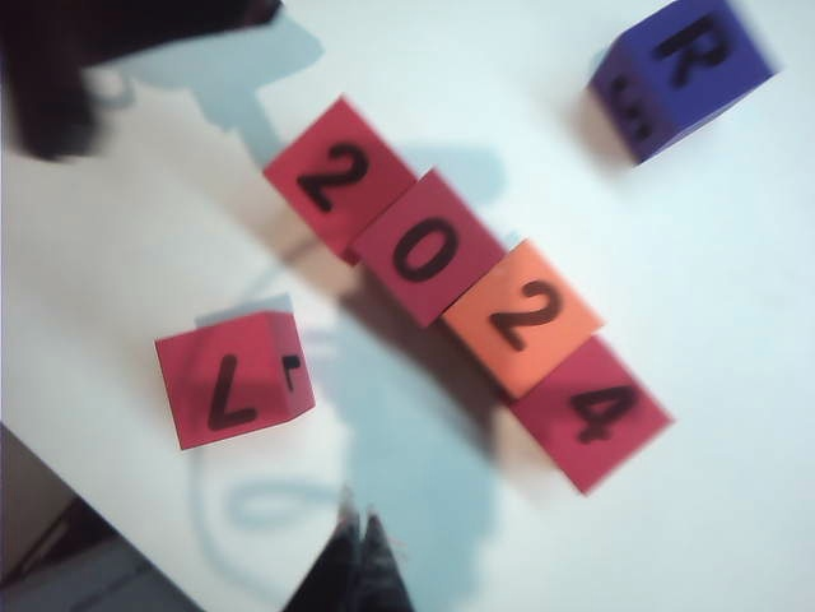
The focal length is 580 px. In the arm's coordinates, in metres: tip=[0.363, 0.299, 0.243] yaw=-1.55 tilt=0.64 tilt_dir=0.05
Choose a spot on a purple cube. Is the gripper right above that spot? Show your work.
Purple cube: at (675, 70)
Going straight down, the gripper lands at: (410, 412)
Gap right in the picture ≈ 0.114 m
Gap up in the picture ≈ 0.154 m
Picture right, in the arm's axes = (cos(yaw), sin(yaw)) = (cos(-1.55), sin(-1.55)) = (0.021, -1.000)
Picture up, in the arm's axes = (-sin(yaw), cos(yaw)) = (1.000, 0.021)
Move = gap right · picture right + gap up · picture up = 0.114 · (0.021, -1.000) + 0.154 · (1.000, 0.021) = (0.156, -0.111) m
Target = tip + move = (0.363, 0.299) + (0.156, -0.111) = (0.519, 0.188) m
Distance to move = √(0.156² + (-0.111)²) = 0.191 m
Lined up (within 0.02 m)? 0.191 ≥ 0.02, so no
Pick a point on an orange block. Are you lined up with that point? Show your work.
Orange block: at (522, 319)
Going straight down, the gripper lands at: (410, 412)
Gap right in the picture ≈ 0.051 m
Gap up in the picture ≈ 0.046 m
Picture right, in the arm's axes = (cos(yaw), sin(yaw)) = (cos(-1.55), sin(-1.55)) = (0.021, -1.000)
Picture up, in the arm's axes = (-sin(yaw), cos(yaw)) = (1.000, 0.021)
Move = gap right · picture right + gap up · picture up = 0.051 · (0.021, -1.000) + 0.046 · (1.000, 0.021) = (0.047, -0.050) m
Target = tip + move = (0.363, 0.299) + (0.047, -0.050) = (0.410, 0.249) m
Distance to move = √(0.047² + (-0.050)²) = 0.069 m
Lined up (within 0.02 m)? 0.069 ≥ 0.02, so no
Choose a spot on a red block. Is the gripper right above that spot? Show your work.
Red block: at (236, 375)
Going straight down, the gripper lands at: (410, 412)
Gap right in the picture ≈ -0.075 m
Gap up in the picture ≈ 0.020 m
Picture right, in the arm's axes = (cos(yaw), sin(yaw)) = (cos(-1.55), sin(-1.55)) = (0.021, -1.000)
Picture up, in the arm's axes = (-sin(yaw), cos(yaw)) = (1.000, 0.021)
Move = gap right · picture right + gap up · picture up = -0.075 · (0.021, -1.000) + 0.020 · (1.000, 0.021) = (0.018, 0.075) m
Target = tip + move = (0.363, 0.299) + (0.018, 0.075) = (0.381, 0.374) m
Distance to move = √(0.018² + 0.075²) = 0.077 m
Lined up (within 0.02 m)? 0.077 ≥ 0.02, so no
